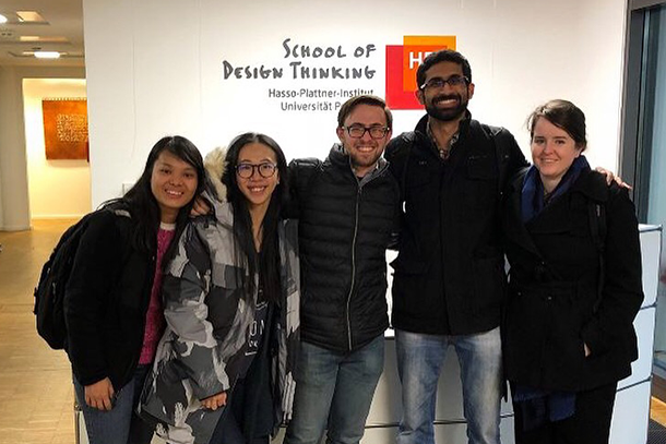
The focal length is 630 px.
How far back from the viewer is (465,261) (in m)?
2.06

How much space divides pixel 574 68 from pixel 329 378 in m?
3.47

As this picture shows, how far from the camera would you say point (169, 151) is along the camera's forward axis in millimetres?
1897

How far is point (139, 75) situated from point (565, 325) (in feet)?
10.7

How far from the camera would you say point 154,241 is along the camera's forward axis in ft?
6.00

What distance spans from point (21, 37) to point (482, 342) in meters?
8.21

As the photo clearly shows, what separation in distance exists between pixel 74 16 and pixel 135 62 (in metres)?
3.21

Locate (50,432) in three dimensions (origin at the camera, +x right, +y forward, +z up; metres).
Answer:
(-1.56, 3.47, -1.17)

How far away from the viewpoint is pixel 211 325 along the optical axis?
5.95ft

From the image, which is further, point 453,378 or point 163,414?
point 453,378

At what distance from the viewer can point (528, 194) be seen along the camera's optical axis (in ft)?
6.63

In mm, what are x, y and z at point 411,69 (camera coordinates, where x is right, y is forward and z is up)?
(552, 4430, 1080)

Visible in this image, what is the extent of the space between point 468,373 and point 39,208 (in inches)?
486

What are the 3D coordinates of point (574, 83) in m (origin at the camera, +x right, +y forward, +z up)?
(1.76, 4.57, 1.01)

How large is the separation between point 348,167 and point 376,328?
1.77ft

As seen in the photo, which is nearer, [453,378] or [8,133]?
[453,378]

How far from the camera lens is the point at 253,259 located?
1.86 meters

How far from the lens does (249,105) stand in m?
4.34

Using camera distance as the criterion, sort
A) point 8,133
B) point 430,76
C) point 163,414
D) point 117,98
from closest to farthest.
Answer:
point 163,414 → point 430,76 → point 117,98 → point 8,133

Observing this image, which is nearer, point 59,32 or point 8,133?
point 59,32

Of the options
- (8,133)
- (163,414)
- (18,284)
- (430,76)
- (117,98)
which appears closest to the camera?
(163,414)

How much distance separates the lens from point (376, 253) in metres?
2.04

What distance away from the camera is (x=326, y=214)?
201 centimetres
